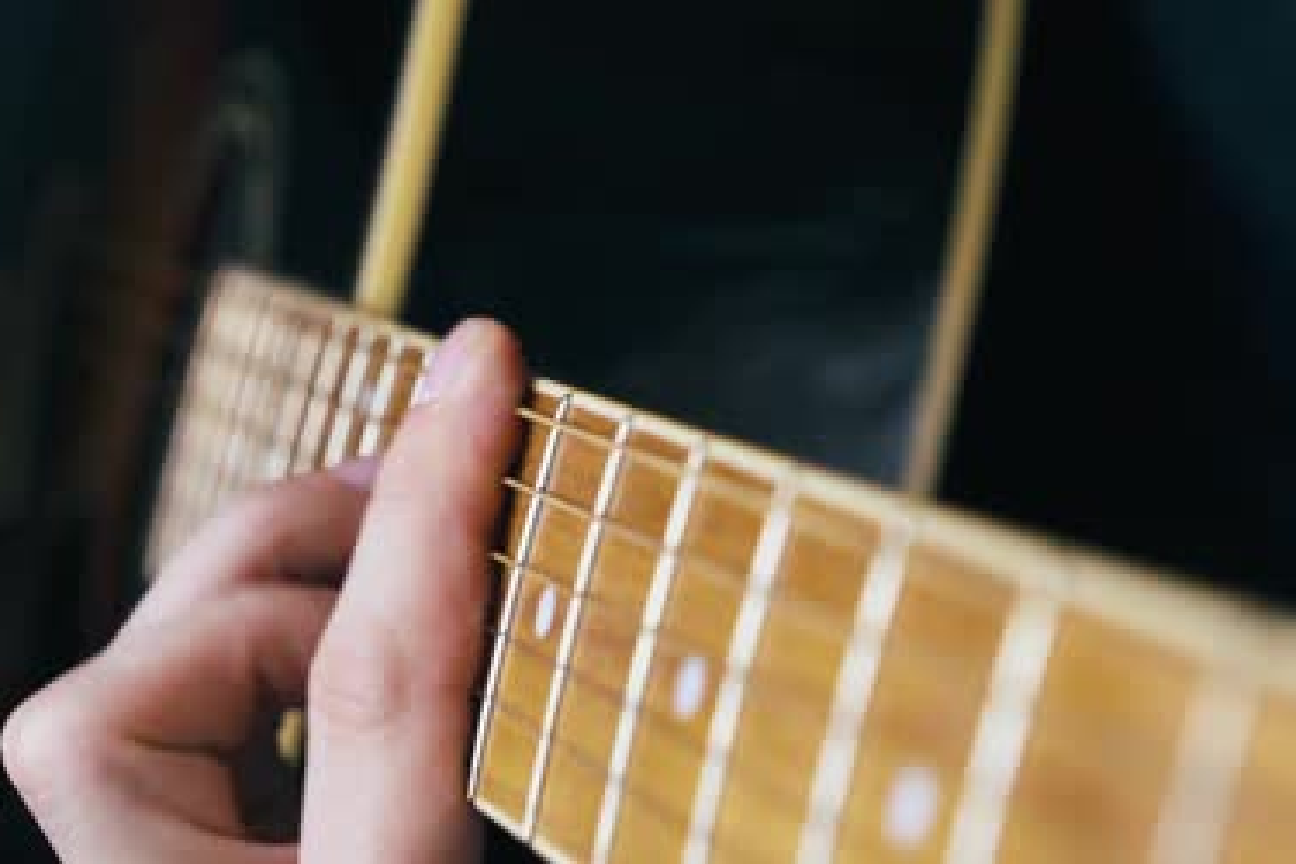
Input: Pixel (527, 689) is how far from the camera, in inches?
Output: about 11.3 inches
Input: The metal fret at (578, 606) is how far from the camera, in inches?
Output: about 10.9 inches
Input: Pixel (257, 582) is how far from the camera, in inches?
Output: about 12.4 inches
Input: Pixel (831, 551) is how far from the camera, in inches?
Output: about 9.5 inches
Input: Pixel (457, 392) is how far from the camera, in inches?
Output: about 11.7 inches
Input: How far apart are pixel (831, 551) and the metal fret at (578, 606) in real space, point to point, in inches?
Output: about 1.9 inches
